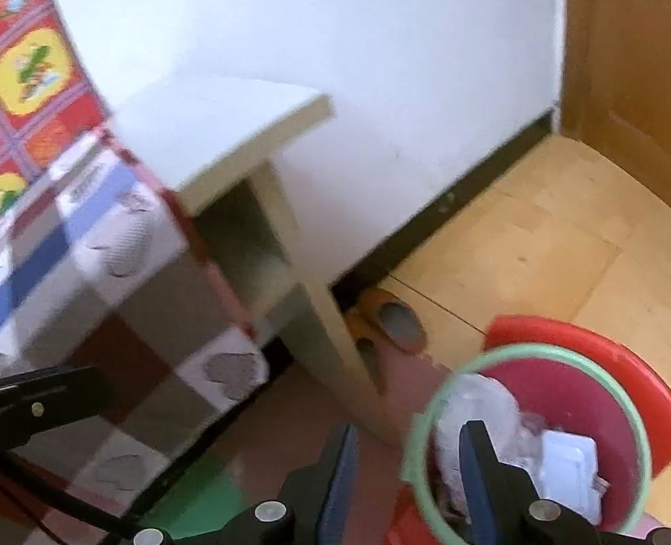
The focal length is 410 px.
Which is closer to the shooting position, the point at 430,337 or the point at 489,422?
the point at 489,422

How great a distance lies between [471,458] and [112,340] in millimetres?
262

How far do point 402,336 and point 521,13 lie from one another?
1042mm

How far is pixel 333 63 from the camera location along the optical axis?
0.747 m

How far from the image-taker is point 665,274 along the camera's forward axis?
0.901 meters

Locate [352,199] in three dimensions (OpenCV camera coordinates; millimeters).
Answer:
(37, -173, 972)

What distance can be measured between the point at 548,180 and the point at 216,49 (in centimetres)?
114.9

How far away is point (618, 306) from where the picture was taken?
89.1 cm

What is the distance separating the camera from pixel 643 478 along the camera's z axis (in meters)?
0.272

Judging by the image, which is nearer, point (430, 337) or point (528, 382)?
point (528, 382)

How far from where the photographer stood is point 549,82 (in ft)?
4.184

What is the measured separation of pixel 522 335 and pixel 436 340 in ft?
1.890

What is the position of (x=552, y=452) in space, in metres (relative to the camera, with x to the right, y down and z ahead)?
(0.241, 0.202, 0.385)

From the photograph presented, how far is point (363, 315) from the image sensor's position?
3.467ft

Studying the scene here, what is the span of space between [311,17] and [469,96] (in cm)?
57.5

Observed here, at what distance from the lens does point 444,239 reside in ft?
3.957

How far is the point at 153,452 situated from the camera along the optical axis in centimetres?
32.3

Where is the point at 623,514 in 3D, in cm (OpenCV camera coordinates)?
(26.7, 22.6, 26.8)

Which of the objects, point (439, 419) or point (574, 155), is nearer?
point (439, 419)

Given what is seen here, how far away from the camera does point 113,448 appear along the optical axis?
0.960 feet

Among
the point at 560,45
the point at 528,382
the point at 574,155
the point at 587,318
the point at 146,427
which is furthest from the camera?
the point at 574,155

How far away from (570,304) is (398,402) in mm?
513

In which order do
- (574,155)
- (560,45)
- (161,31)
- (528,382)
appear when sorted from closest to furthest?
(528,382)
(161,31)
(560,45)
(574,155)
